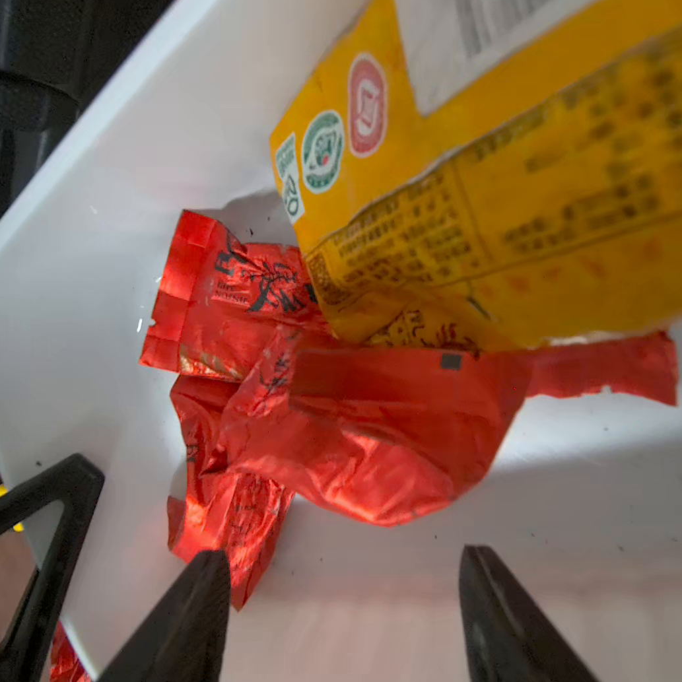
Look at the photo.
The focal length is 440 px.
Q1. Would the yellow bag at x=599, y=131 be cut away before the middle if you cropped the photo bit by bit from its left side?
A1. no

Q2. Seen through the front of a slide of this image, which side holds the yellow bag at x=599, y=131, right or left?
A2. right

